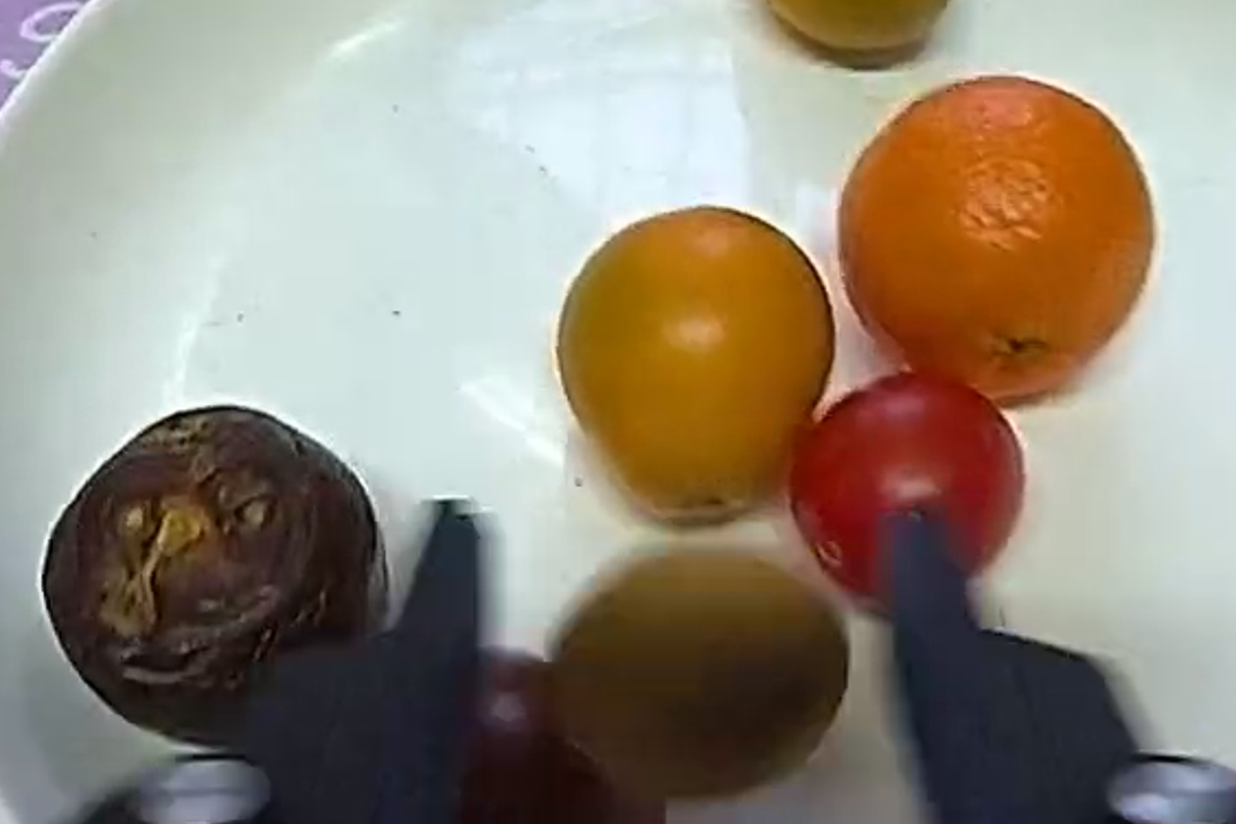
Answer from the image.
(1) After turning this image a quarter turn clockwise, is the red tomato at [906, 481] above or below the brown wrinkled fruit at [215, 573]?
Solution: below
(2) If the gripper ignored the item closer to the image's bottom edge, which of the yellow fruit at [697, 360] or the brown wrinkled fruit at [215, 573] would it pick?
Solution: the yellow fruit
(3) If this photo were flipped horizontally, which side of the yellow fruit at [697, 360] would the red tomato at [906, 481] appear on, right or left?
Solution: left
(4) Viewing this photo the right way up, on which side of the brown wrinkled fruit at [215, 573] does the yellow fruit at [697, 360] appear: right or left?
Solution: right
